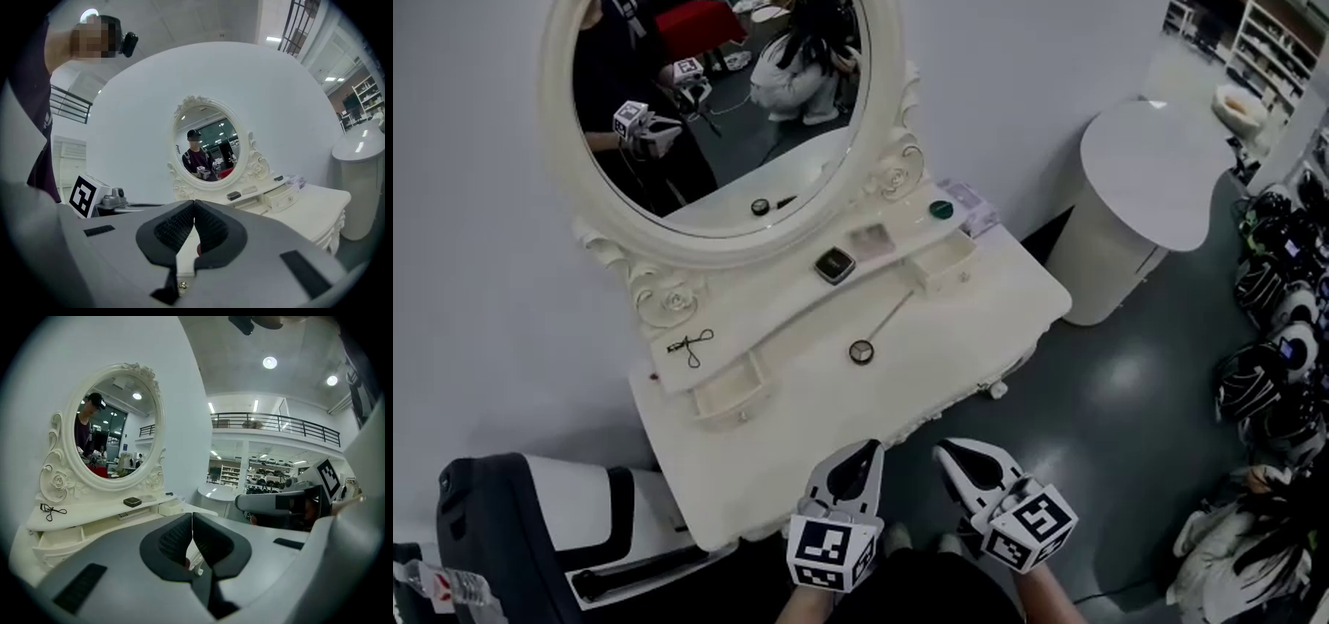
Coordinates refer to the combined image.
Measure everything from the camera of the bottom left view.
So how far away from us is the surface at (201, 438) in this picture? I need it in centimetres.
139.6 centimetres
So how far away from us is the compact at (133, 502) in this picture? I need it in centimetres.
35.7 centimetres
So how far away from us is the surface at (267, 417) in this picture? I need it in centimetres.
310.0 centimetres
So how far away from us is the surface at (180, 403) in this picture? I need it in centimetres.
73.9 centimetres
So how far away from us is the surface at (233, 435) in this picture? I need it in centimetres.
344.3 centimetres
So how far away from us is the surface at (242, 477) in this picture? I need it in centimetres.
333.6 centimetres
